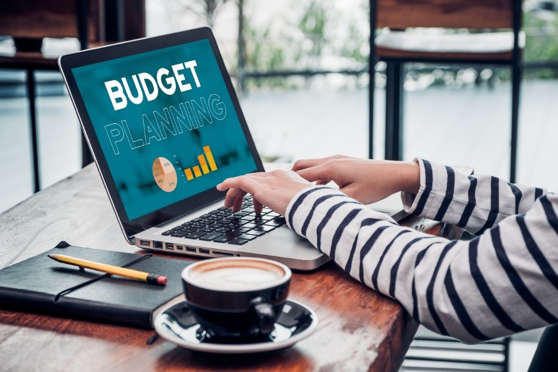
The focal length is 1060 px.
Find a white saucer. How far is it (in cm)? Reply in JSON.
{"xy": [192, 340], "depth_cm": 95.2}
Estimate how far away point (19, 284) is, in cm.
107.0
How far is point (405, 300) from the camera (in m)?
1.069
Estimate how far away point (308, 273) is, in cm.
115.3
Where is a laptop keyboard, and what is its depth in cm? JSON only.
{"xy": [229, 224], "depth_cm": 127.6}
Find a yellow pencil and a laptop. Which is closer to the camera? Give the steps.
Yellow pencil: at (110, 269), depth ≈ 108.2 cm
Laptop: at (174, 148), depth ≈ 134.7 cm
Depths: 108.2 < 134.7
Closer to the camera: yellow pencil
